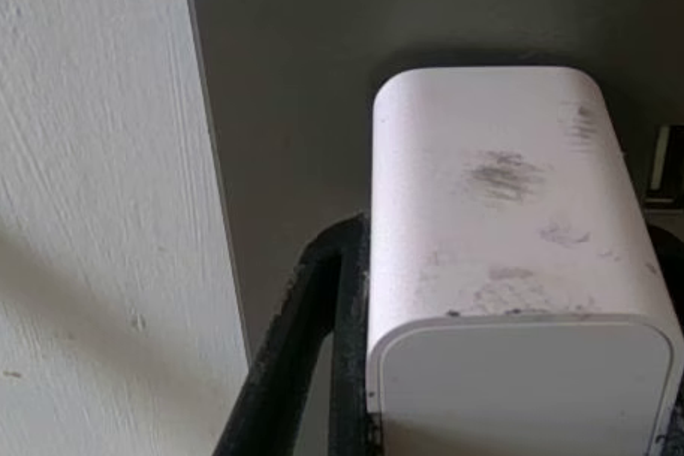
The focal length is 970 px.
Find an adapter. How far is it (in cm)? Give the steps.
Pixel: (512, 338)
Edges: (367, 386), (678, 386)
Size in pixels = 678 − 367 = 311 px
True size ≈ 3.0 cm
Distance = focal length × true size / size in pixels = 970 × 3.0 / 311 = 9.4 cm
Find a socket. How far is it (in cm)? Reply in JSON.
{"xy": [563, 23], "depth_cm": 11.7}
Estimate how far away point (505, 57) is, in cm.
12.0
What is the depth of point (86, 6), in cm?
12.9
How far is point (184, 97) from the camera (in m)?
0.14
